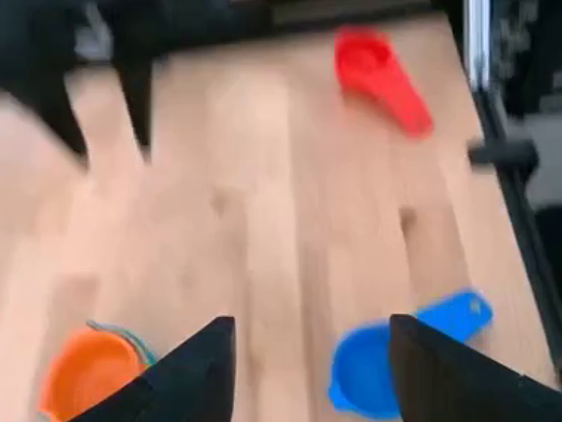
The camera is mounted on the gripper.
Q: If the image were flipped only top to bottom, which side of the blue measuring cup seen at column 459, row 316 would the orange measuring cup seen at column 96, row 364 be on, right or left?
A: Left
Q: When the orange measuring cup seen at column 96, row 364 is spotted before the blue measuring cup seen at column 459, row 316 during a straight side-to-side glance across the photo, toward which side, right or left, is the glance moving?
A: Right
